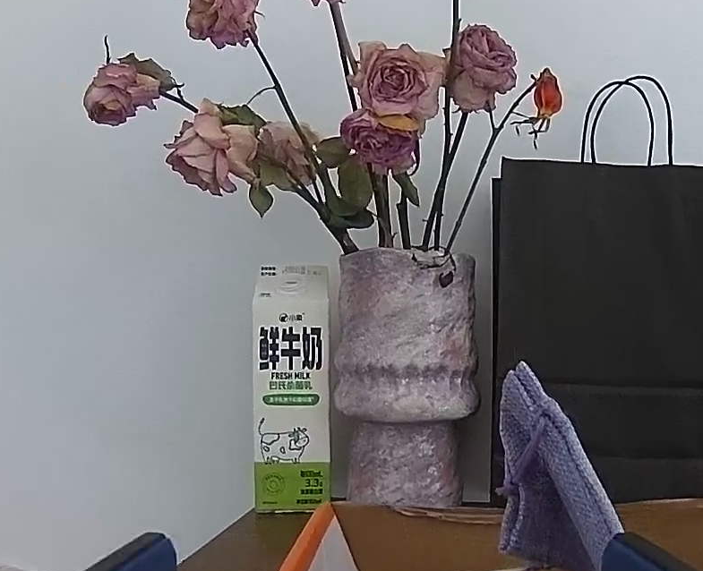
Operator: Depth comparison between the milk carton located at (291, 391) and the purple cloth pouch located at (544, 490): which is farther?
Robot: milk carton
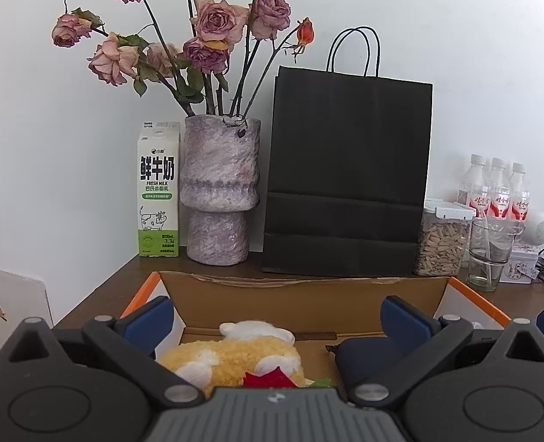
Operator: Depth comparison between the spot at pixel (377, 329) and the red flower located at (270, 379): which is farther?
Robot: spot at pixel (377, 329)
